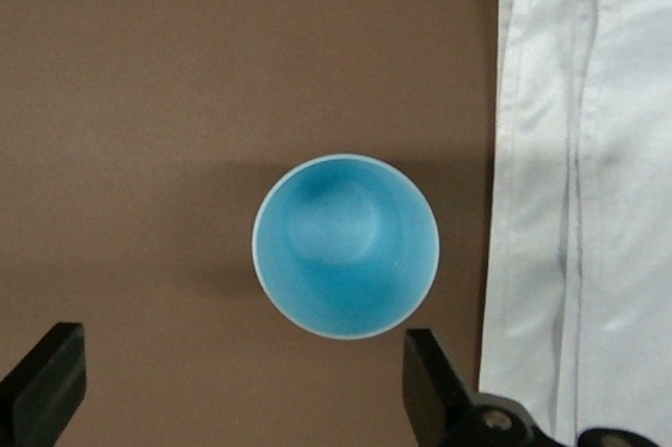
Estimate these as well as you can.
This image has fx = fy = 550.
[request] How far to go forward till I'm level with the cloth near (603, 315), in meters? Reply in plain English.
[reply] Projected onto the approach axis, the distance from the fingertips to the cloth near (603, 315) comes to 0.131m.
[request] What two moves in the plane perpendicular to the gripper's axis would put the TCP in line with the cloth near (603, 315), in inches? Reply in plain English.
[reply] The sideways and vertical offset from the gripper's axis to the cloth near (603, 315) is 7.5in right and 1.7in down.
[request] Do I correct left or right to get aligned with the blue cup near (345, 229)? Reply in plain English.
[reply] To center on the blue cup near (345, 229), the arm must translate right.
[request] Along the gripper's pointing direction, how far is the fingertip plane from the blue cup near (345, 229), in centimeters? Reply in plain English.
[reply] Moving straight along its axis, the tool tip reaches the level of the blue cup near (345, 229) after 14.1cm.
